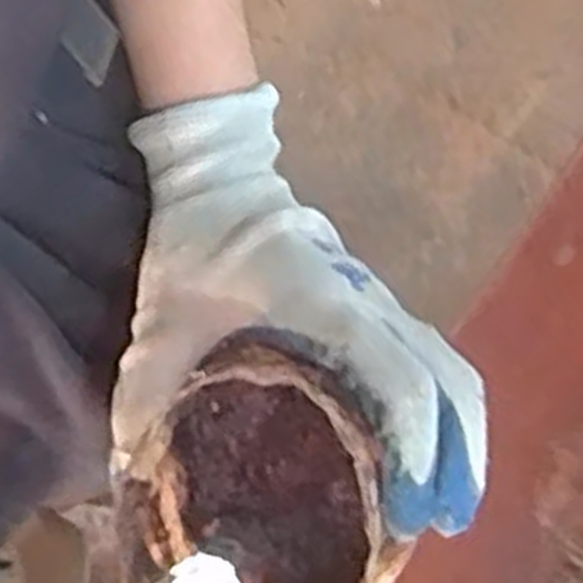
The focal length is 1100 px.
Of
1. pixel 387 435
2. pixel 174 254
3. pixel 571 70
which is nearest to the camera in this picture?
pixel 387 435

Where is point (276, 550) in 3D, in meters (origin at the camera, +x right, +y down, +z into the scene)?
(-0.005, 0.091, 0.390)

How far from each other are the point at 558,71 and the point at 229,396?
42.91 inches

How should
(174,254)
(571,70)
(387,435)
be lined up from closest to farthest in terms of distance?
(387,435), (174,254), (571,70)

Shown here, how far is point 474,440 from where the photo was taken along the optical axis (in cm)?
35.7

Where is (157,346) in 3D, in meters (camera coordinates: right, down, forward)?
(-0.044, 0.018, 0.359)

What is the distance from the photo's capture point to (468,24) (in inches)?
54.77

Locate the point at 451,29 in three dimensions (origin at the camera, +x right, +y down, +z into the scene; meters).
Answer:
(0.199, -0.326, 1.386)

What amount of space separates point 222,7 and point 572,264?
0.228 metres

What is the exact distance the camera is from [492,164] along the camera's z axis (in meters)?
1.340

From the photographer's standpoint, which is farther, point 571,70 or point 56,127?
point 571,70

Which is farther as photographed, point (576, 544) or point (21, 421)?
point (576, 544)

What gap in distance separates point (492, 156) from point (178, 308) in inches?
40.87

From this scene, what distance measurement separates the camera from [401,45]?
1.375 m

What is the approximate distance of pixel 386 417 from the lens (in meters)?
0.324

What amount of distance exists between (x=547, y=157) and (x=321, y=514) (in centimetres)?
102.9

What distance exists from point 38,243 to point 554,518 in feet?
0.879

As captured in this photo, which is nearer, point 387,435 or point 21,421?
point 387,435

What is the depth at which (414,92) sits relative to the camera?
4.450 ft

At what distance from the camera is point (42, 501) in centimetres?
42.9

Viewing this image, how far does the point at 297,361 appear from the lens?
13.65 inches

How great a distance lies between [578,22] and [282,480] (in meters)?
1.129

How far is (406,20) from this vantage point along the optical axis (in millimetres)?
1386
